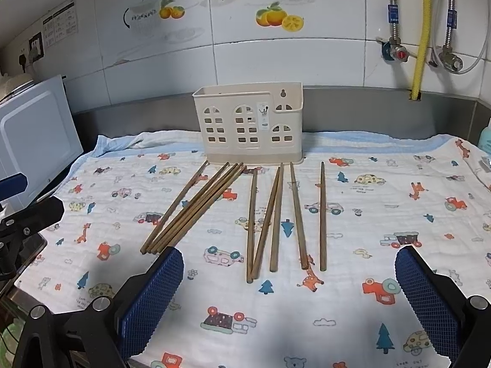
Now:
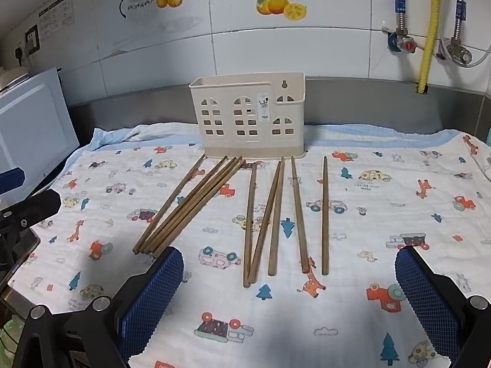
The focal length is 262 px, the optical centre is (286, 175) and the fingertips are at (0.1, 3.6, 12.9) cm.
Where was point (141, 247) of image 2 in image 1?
[148, 247]
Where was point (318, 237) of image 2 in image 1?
[316, 237]
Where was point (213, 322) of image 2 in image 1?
[219, 316]
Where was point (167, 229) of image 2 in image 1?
[173, 231]
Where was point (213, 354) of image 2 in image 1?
[218, 345]
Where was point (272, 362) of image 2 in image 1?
[275, 351]
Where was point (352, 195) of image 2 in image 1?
[348, 198]
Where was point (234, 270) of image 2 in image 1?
[238, 267]
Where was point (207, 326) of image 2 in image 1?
[213, 319]
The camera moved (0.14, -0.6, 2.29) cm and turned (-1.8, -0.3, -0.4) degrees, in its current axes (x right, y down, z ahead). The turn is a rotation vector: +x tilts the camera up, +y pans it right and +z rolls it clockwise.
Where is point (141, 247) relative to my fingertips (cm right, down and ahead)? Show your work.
Match in image 1: (148, 247)
Lens distortion: noticeable, but triangulation still works here
With the camera's turn undone = (148, 247) rotated by (1.8, 0.3, 0.4) degrees = (150, 237)
Parallax in y = 237 - 247 = -10 px
Pixels from centre = 237 - 175 = 62 px
Depth = (focal length * move down - pixels from centre * move ahead) / parallax = (262 * (-0.6) - 62 * 2.29) / (-10) = (-157.2 - 141.98) / (-10) = -299.18 / (-10) = 29.9 cm
Right of the camera ≈ -19.3 cm
Down from the camera ≈ 9.5 cm
Offset = (right, down, depth) - fingertips = (-19.3, 9.5, 29.9) - (0.1, 3.6, 12.9) = (-19.4, 5.9, 17.0) cm
Between the fingers? no
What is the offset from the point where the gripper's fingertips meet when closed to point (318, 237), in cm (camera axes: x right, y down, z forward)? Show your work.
Match in image 1: (316, 237)
Lens distortion: small
With the camera's turn undone = (316, 237) rotated by (1.8, 0.3, 0.4) degrees = (317, 229)
Parallax in y = 229 - 237 = -8 px, too small to triangulate
Estimated depth ≈ 31.5 cm
Right of the camera ≈ 3.9 cm
Down from the camera ≈ 7.7 cm
Offset = (right, down, depth) - fingertips = (3.9, 7.7, 31.5) - (0.1, 3.6, 12.9) = (3.8, 4.1, 18.6) cm
Between the fingers? no
